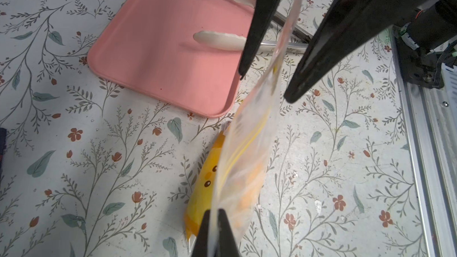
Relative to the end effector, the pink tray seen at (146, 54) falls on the left.
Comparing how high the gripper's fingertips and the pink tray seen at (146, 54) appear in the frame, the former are lower.
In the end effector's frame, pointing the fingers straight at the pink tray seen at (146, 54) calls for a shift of 10.3 centimetres left and 2.9 centimetres up.
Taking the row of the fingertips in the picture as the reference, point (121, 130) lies above it.
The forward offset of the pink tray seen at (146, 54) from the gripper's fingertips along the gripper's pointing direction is 23.7 centimetres.
